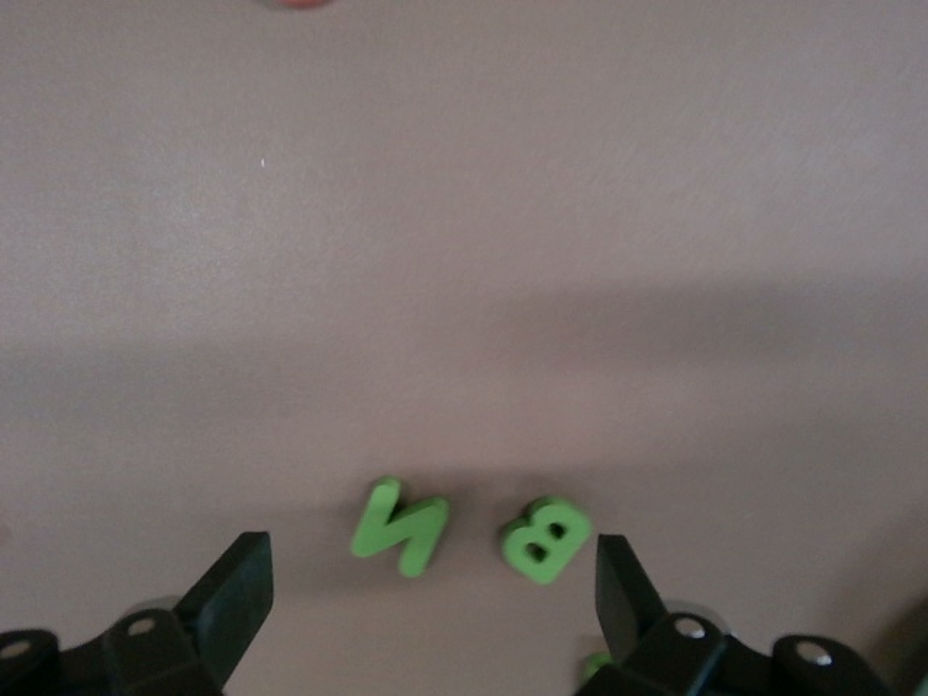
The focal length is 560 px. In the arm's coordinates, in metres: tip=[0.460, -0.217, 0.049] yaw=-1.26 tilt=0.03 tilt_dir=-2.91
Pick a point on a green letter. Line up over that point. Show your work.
Green letter: at (416, 525)
Going straight down, the gripper lands at: (442, 495)
Offset right in the picture ≈ -0.011 m
Offset up in the picture ≈ -0.010 m
Picture right, in the arm's axes = (cos(yaw), sin(yaw)) = (cos(-1.26), sin(-1.26)) = (0.306, -0.952)
Picture up, in the arm's axes = (-sin(yaw), cos(yaw)) = (0.952, 0.306)
Move = offset right * picture right + offset up * picture up = -0.011 * (0.306, -0.952) + (-0.010) * (0.952, 0.306) = (-0.013, 0.007) m
Target = tip + move = (0.460, -0.217) + (-0.013, 0.007) = (0.447, -0.210) m
Distance to move = sqrt((-0.013)^2 + 0.007^2) = 0.015 m
Lined up before moving (within 0.02 m)? 0.015 < 0.02, so yes
